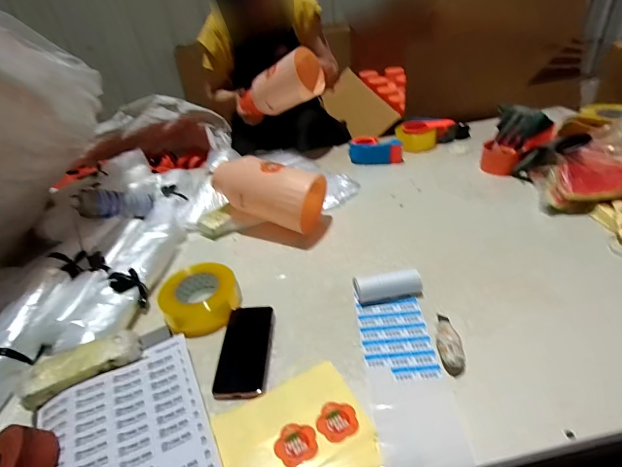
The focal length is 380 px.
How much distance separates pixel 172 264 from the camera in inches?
32.31

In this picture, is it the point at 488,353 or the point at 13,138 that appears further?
the point at 13,138

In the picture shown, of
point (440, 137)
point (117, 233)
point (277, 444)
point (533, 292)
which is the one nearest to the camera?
point (277, 444)

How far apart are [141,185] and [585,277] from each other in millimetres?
1001

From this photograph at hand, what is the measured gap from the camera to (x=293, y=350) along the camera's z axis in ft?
1.966

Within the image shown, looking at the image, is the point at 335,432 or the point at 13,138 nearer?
the point at 335,432

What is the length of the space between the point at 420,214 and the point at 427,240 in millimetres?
99

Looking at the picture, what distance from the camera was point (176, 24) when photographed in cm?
241.2

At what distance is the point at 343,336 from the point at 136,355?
32.2cm

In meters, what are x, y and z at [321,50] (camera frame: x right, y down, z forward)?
(0.037, -0.665, 1.359)

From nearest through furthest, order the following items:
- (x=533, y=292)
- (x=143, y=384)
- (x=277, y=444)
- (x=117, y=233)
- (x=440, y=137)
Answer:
(x=277, y=444)
(x=143, y=384)
(x=533, y=292)
(x=117, y=233)
(x=440, y=137)

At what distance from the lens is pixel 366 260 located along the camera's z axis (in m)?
0.758

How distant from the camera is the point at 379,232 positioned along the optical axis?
841mm

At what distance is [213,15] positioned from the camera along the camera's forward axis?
1.223 metres

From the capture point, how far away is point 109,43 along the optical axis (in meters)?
2.289

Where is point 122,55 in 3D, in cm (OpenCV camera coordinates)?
(-118.6, -112.0, 235.3)

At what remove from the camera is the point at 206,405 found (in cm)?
52.8

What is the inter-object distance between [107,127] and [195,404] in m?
1.812

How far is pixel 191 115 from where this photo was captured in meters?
1.950

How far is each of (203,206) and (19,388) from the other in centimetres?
51.5

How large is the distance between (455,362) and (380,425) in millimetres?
145

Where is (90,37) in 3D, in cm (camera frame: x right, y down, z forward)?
(-130.4, -116.0, 221.8)
